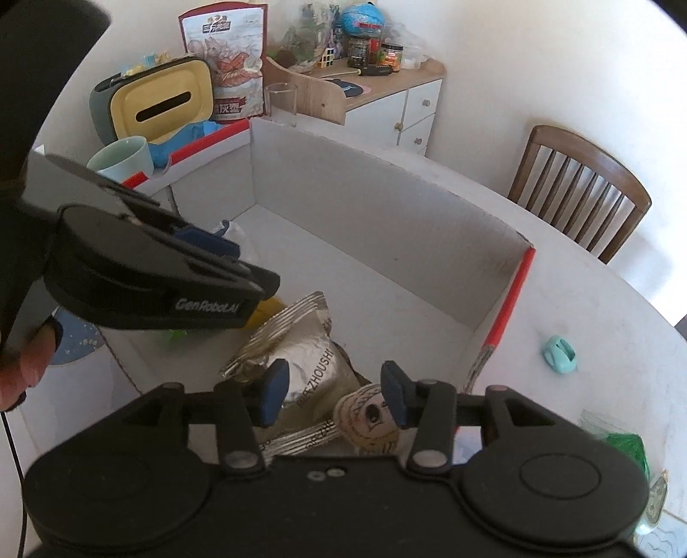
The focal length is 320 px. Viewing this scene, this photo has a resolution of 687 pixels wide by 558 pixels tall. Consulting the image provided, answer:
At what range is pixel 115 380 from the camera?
218 millimetres

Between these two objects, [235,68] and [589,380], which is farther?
[235,68]

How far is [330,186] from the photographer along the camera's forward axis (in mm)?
275

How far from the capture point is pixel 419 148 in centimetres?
98.7

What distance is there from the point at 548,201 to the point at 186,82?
1037 millimetres

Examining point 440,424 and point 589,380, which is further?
point 589,380

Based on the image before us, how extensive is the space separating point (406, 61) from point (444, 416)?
1.02m

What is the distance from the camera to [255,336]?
211 millimetres

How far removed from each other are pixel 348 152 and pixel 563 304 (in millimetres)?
289

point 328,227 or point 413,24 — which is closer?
point 328,227

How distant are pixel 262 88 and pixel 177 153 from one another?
341mm

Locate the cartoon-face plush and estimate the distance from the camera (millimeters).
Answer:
[369,418], 178 millimeters

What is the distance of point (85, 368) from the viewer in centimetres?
21.9

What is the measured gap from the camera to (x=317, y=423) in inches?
7.74

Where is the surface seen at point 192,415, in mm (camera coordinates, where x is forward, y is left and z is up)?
(80, 41, -35)

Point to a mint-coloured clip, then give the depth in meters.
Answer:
[558,353], 0.242 meters

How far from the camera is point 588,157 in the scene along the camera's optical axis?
0.67 metres

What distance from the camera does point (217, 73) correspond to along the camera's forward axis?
16.79 inches

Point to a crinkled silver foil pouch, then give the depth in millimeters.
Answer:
(309, 356), 205 millimeters

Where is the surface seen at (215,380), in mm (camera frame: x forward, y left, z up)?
(230, 95, -68)
